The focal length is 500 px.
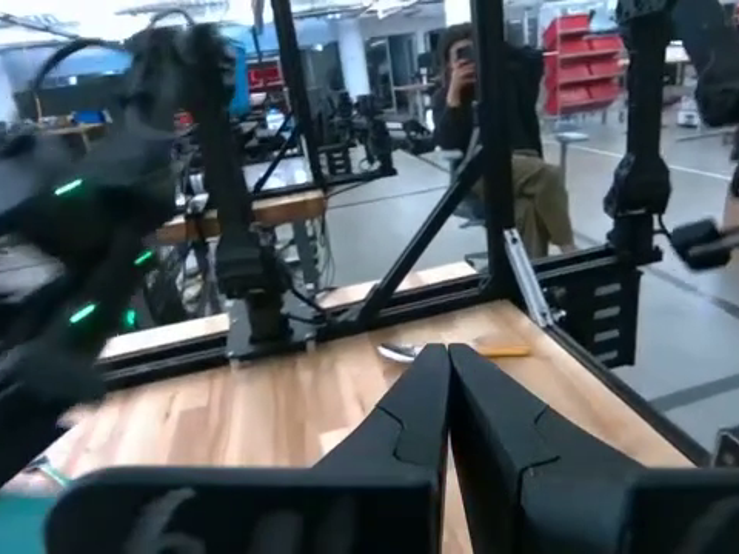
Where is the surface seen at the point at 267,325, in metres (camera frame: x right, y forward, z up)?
(-0.146, 0.729, -0.070)

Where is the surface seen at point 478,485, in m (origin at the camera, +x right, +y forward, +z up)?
(0.017, 0.078, -0.033)

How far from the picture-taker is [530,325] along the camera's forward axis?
0.70m

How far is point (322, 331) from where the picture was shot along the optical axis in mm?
744

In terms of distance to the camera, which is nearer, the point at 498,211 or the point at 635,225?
the point at 498,211

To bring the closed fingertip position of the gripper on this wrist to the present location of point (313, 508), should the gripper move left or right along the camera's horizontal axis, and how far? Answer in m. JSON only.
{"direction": "left", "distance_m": 0.022}

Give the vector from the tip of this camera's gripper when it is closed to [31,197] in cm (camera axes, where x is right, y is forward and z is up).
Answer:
(-22.0, 20.4, 6.8)

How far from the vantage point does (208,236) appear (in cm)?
169.1

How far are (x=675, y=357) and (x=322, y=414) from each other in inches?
79.83

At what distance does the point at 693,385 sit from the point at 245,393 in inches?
75.09

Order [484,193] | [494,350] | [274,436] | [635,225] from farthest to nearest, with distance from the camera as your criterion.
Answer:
1. [635,225]
2. [484,193]
3. [494,350]
4. [274,436]

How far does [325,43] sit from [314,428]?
4810 mm

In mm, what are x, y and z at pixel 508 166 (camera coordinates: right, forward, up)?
(202, 709, 159)

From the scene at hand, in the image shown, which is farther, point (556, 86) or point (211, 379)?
point (556, 86)

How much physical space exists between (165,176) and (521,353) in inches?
17.98

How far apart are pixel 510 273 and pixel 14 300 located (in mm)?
617

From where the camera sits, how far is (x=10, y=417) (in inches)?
12.64

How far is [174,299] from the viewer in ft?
7.20

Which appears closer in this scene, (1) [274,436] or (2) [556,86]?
(1) [274,436]

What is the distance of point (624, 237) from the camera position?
0.82 metres

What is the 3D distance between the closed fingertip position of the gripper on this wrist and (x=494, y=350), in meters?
0.57

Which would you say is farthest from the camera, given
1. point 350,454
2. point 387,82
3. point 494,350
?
point 387,82

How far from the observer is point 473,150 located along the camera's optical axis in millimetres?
714

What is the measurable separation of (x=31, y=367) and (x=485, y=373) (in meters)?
0.29

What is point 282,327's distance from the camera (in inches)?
29.10

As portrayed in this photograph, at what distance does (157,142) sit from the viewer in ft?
1.45

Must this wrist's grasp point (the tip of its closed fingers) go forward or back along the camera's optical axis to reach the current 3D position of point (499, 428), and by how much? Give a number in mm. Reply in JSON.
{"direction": "back", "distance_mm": 41}
